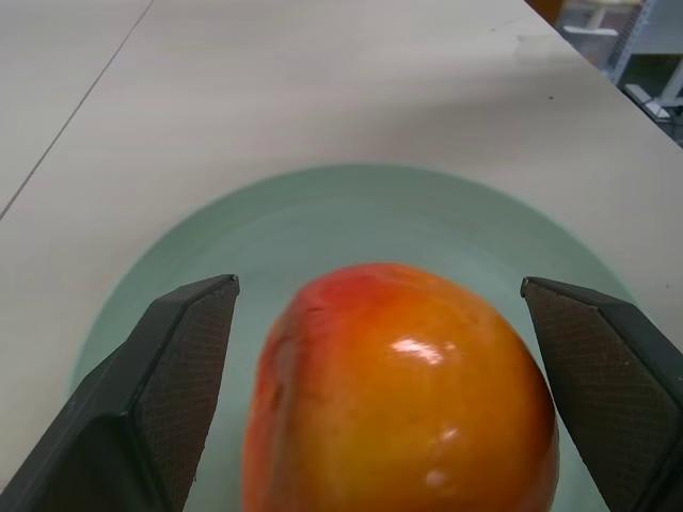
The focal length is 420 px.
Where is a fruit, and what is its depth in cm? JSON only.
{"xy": [401, 399], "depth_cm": 7.0}
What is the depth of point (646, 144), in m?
0.26
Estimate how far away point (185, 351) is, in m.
0.07
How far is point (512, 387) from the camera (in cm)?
7.7
